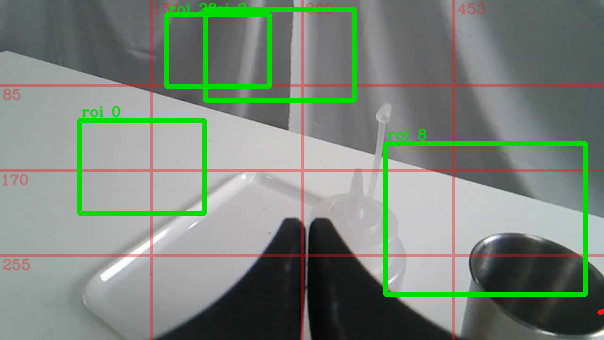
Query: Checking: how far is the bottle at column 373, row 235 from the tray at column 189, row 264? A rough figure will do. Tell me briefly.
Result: Straight line: 25 cm.
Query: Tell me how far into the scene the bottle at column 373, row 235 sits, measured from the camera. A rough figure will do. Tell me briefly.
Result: Roughly 25 cm.
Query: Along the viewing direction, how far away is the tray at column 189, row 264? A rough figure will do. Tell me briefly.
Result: About 44 cm.
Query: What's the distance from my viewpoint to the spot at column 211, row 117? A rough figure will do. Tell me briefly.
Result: Its depth is about 72 cm.
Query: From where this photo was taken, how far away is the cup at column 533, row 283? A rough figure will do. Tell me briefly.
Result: Roughly 32 cm from the viewpoint.
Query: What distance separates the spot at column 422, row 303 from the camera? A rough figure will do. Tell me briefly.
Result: That's 43 cm.
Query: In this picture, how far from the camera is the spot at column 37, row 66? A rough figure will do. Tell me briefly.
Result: 83 cm or so.
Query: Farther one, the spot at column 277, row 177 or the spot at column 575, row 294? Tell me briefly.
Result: The spot at column 277, row 177 is deeper.
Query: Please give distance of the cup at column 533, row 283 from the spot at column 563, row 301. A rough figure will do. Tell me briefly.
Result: Straight line: 2 cm.
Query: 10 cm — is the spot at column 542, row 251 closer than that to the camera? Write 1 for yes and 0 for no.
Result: 0
